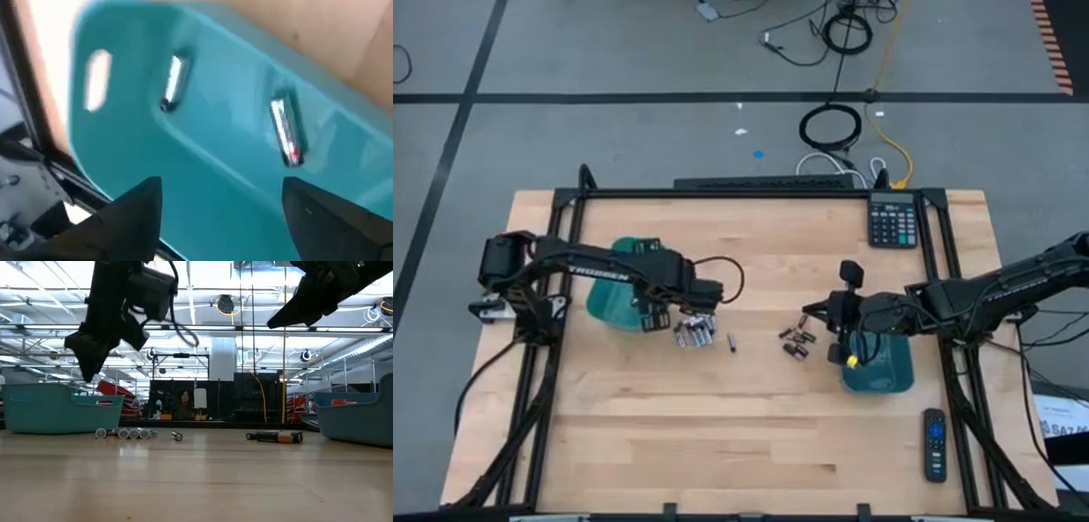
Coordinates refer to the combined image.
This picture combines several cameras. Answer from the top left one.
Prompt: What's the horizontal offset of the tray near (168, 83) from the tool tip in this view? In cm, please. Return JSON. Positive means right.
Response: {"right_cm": -3.3}

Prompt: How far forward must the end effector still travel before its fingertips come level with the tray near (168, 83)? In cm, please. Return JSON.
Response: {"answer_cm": 12.0}

